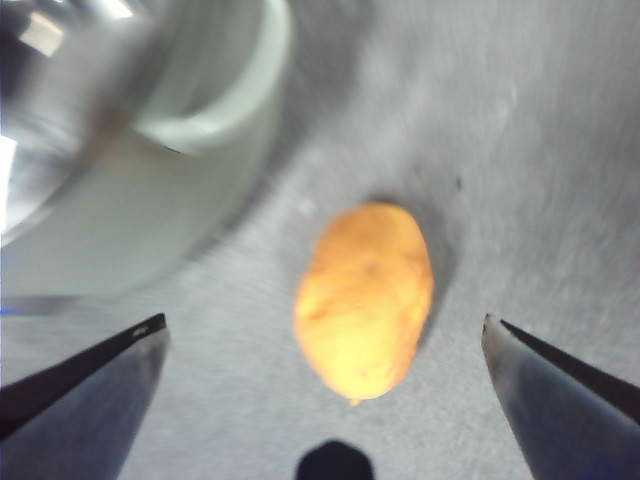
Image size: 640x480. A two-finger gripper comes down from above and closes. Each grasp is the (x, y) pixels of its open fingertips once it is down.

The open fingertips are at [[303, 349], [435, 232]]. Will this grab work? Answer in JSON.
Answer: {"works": true}

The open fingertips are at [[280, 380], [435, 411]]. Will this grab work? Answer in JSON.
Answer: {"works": false, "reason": "slips"}

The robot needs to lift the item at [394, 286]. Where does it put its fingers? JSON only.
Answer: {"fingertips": [[291, 271], [447, 323]]}

